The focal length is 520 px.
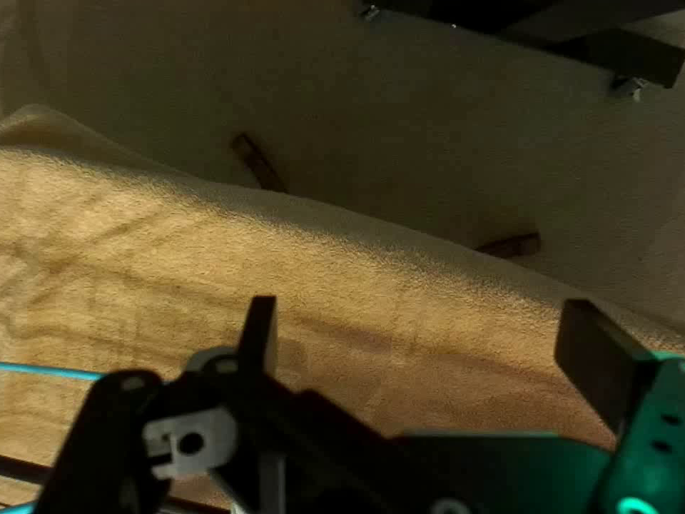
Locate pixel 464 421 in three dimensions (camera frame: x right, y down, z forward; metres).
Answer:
(0.122, 0.165, 0.531)

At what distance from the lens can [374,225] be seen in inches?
19.66

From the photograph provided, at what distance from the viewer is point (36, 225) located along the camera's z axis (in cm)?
48.9

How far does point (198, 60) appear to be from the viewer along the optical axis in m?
1.199

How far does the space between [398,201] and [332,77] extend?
32.0cm

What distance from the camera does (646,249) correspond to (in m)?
1.249

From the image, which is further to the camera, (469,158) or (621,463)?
(469,158)

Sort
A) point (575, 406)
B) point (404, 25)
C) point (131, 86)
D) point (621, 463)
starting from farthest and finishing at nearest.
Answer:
point (131, 86)
point (404, 25)
point (575, 406)
point (621, 463)

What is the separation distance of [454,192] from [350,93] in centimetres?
33.0

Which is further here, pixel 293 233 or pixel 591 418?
pixel 591 418

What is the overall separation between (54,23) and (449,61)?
0.925 m

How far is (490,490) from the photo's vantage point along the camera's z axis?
8.6 cm

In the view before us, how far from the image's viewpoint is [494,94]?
1.168m

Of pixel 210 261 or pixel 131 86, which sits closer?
pixel 210 261

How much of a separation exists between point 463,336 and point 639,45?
0.912 meters

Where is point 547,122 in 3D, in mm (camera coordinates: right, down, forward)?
(450, -297, 1179)

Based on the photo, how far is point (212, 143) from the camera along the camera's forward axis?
1.247 m

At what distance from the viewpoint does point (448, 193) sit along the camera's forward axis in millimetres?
1230

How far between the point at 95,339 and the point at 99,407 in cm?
47.6

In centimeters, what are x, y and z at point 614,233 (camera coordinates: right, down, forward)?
(62.6, -5.3, 124.2)

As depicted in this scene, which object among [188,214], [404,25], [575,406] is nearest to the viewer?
[188,214]

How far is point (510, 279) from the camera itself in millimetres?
488

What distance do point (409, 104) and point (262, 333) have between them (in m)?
1.126
